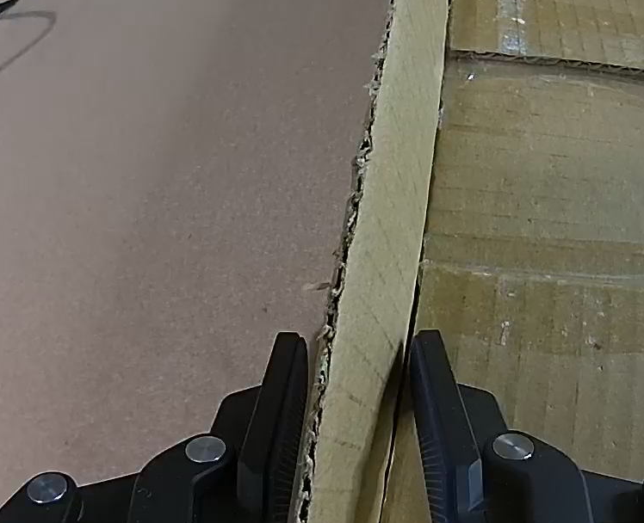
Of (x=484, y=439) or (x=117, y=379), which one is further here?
(x=117, y=379)

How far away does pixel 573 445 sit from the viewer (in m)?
0.115

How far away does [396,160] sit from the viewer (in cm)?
11.1

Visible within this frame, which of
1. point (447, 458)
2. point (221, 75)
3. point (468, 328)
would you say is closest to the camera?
point (447, 458)

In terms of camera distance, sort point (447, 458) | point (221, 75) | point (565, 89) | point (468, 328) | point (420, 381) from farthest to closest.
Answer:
point (221, 75), point (565, 89), point (468, 328), point (420, 381), point (447, 458)

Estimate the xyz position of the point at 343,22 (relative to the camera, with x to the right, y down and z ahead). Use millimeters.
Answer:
(7, -94, 195)

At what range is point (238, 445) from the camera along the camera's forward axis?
8.3cm

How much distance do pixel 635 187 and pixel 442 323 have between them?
0.247 feet

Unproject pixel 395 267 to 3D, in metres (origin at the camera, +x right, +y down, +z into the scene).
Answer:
(0.016, 0.001, 0.113)

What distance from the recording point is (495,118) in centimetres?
15.9

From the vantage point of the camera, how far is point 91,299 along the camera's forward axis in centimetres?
15.9

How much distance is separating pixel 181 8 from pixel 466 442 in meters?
0.215

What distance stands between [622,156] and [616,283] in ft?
0.147

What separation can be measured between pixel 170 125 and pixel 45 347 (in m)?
0.090

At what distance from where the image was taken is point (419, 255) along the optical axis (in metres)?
0.142

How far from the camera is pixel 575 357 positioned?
0.125 meters

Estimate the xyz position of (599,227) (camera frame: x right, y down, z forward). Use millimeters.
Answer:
(80, -9, 138)

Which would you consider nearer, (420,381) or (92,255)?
(420,381)

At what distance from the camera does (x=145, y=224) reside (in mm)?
168

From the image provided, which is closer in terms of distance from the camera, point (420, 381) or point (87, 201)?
point (420, 381)

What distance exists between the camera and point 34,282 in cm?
16.5

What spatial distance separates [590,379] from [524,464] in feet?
0.203

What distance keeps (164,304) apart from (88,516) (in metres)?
0.090
